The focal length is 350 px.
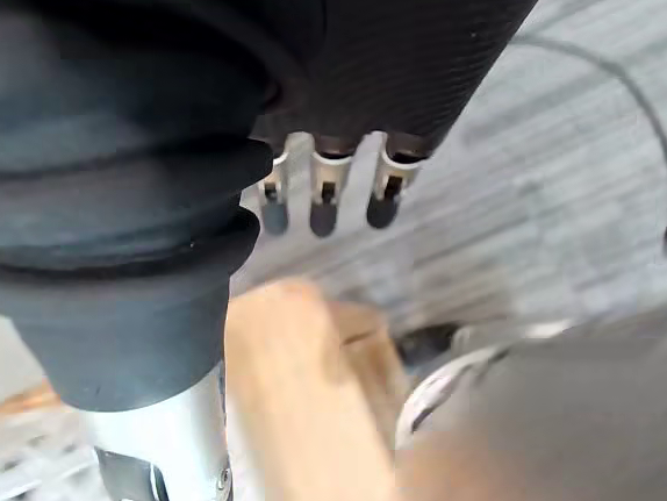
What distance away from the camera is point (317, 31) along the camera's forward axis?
0.181 ft

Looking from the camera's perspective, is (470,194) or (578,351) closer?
(578,351)

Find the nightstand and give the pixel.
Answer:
[306,389]

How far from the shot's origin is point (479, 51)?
0.216 feet

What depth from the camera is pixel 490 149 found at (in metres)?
0.598

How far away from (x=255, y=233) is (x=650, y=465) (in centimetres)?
14.4

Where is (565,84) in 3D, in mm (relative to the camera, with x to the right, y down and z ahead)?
(378, -271, 585)

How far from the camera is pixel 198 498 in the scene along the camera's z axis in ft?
0.287

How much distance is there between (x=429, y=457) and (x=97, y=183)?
0.637ft

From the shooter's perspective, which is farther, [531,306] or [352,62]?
[531,306]

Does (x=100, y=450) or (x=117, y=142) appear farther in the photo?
(x=100, y=450)

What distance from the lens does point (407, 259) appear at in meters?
0.607

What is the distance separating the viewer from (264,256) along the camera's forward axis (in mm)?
685

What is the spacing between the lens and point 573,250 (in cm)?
54.6

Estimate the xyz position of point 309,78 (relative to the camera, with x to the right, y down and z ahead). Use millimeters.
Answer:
(-4, -32, 66)

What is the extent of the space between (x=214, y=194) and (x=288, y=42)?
25 millimetres

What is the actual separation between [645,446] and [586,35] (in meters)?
0.704

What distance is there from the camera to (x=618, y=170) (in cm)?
54.7
